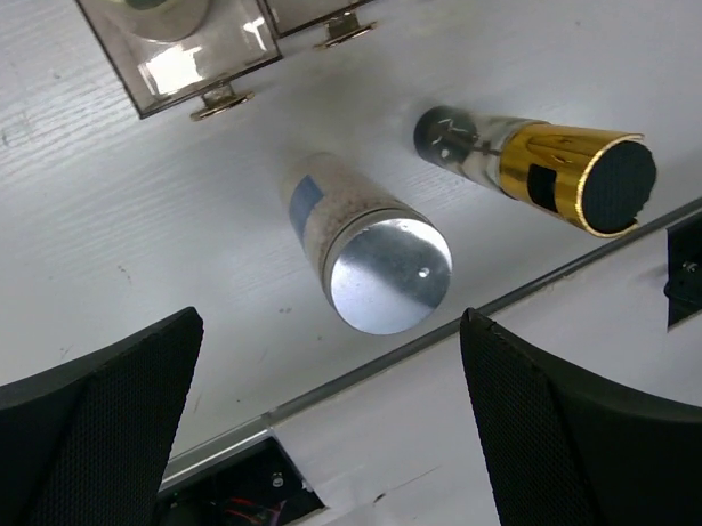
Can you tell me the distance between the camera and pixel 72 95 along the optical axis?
262 mm

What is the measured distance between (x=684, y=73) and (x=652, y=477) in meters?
0.433

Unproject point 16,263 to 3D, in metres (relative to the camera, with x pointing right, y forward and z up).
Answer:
(-0.219, 0.288, 0.000)

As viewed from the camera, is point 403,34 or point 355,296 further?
point 403,34

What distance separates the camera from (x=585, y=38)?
1.097 feet

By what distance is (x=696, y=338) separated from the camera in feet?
1.640

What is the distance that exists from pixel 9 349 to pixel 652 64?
1.742ft

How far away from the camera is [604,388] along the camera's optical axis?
0.083 meters

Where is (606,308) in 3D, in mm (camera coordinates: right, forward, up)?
(253, 442, -45)

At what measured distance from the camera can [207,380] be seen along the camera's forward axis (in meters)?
0.360

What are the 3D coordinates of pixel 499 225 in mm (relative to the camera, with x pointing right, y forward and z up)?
(125, 378, 32)

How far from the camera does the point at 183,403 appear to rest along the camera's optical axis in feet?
0.436

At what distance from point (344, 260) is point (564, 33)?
27.2 centimetres

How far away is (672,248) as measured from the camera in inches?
16.95

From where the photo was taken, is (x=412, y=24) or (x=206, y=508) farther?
(x=206, y=508)

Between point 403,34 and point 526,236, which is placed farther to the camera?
point 526,236

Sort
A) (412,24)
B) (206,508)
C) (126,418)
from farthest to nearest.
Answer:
(206,508)
(412,24)
(126,418)

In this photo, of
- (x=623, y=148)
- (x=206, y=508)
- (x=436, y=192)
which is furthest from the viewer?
(x=206, y=508)

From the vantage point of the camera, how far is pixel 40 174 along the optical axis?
0.273 metres

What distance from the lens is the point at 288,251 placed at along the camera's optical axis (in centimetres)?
33.7

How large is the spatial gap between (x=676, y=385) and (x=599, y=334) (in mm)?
163

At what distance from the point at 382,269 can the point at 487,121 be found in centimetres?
12.4

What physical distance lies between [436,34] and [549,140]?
0.147m
